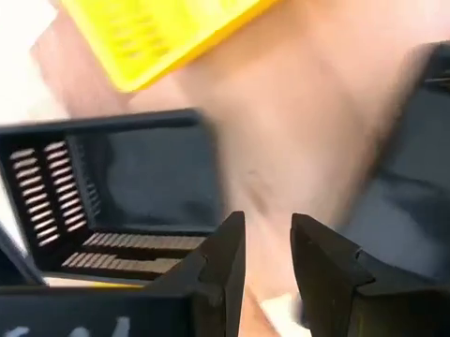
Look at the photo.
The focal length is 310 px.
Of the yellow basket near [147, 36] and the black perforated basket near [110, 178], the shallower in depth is the yellow basket.
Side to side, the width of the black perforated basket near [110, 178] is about 5.6 inches.
